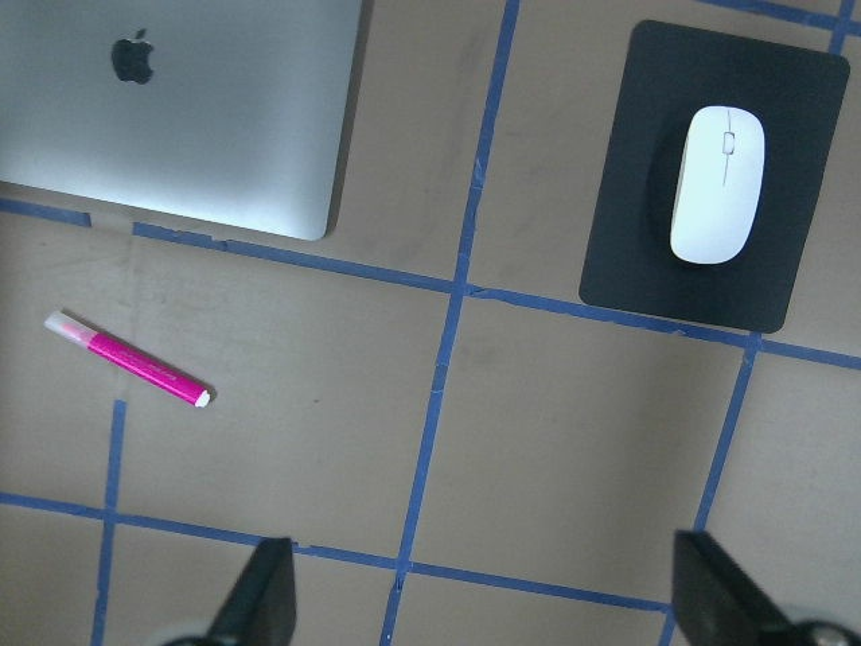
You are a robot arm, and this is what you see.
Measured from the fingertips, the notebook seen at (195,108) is 40 cm away.
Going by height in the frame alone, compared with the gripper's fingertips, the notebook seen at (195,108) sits higher.
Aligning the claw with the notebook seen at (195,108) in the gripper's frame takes 18 cm left and 18 cm up.
